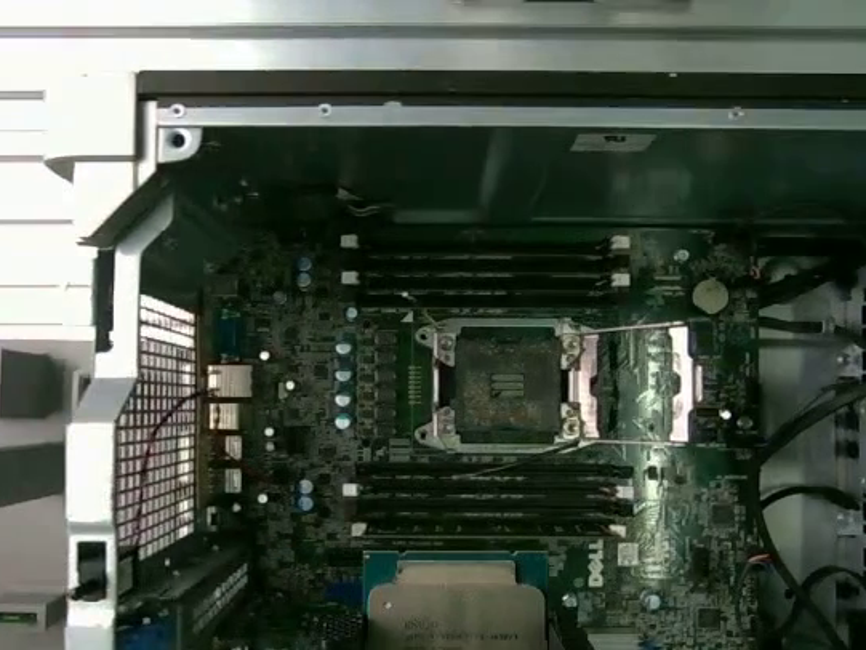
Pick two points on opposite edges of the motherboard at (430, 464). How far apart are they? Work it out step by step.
True span ≈ 29.7 cm
Edges: (208, 460), (742, 471)
Span in the image = sqrt((742 - 208)^2 + (471 - 460)^2) = 534 px
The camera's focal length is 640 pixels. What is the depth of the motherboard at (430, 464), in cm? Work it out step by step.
Depth = focal length * true span / span in the image = 640 * 29.7 / 534 = 35.6 cm
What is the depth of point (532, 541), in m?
0.354
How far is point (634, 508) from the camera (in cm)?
35.4
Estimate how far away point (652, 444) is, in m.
0.354
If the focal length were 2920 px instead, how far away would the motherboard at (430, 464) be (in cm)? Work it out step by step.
Depth = focal length * true span / span in the image = 2920 * 29.7 / 534 = 162.4 cm
